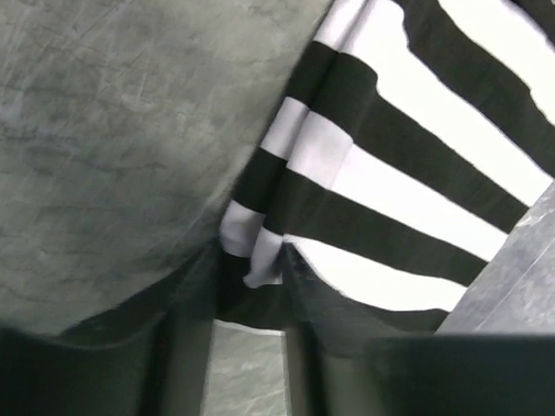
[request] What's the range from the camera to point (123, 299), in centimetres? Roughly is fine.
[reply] Looks like 14 centimetres.
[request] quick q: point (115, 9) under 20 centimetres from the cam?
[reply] Yes.
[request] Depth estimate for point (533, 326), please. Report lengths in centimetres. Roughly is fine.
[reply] Roughly 47 centimetres from the viewpoint.
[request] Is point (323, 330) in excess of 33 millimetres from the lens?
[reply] Yes.
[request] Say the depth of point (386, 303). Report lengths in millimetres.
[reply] Roughly 206 millimetres from the viewpoint.
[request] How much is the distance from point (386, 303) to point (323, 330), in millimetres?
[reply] Roughly 141 millimetres.
